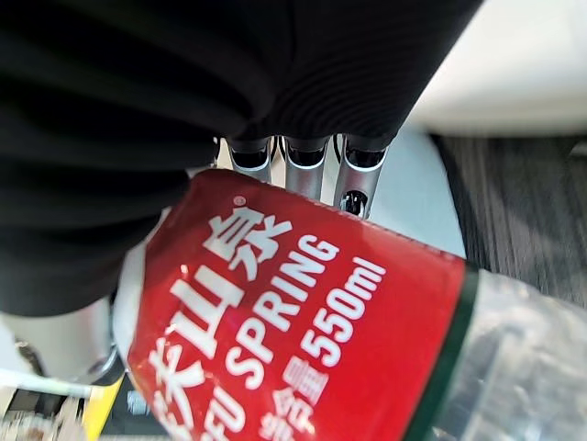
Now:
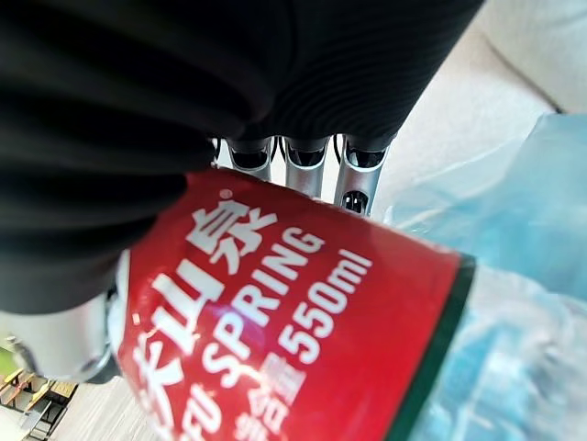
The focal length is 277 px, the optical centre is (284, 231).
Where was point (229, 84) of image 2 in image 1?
on the gripper
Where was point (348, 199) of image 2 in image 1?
on the gripper
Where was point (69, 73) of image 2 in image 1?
on the gripper
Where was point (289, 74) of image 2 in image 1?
on the gripper
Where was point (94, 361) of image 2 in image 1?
on the gripper
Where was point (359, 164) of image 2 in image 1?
on the gripper
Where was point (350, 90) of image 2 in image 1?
on the gripper
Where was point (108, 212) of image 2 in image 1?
on the gripper
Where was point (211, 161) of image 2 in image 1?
on the gripper
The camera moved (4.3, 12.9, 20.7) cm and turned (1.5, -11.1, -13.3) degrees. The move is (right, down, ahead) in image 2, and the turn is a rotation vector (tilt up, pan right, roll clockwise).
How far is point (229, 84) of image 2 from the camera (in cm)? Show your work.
In image 1: it moves with the camera, so can't triangulate
Depth ≈ 4.9 cm
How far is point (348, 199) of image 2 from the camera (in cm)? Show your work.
In image 1: it moves with the camera, so can't triangulate
Depth ≈ 12.8 cm
